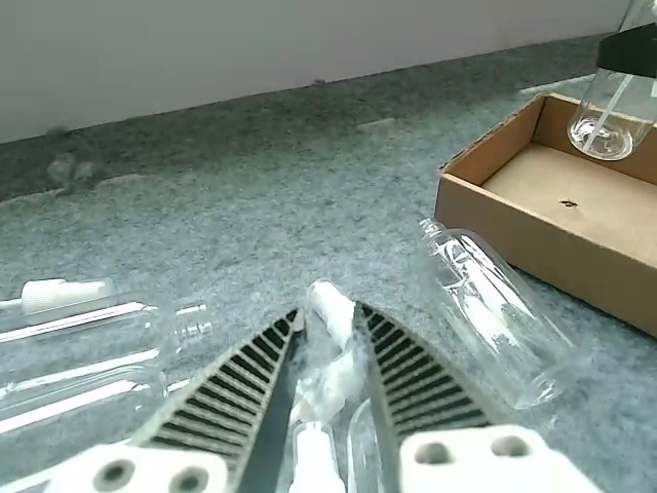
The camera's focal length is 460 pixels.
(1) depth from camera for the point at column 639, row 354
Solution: around 234 mm
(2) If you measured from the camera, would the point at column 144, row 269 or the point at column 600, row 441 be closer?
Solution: the point at column 600, row 441
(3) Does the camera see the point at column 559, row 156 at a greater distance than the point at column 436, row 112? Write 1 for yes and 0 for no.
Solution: 0
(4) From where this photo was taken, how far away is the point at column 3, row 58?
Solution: around 358 mm
